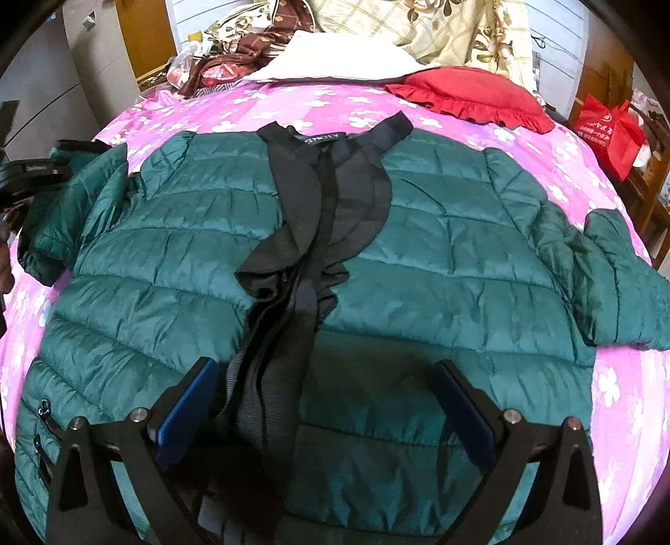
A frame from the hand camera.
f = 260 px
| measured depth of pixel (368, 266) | 0.148 metres |
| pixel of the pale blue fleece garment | No pale blue fleece garment in this image |
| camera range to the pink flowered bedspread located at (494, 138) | 0.287 metres |
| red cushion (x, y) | (469, 97) |
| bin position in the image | Bin not visible |
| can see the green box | No |
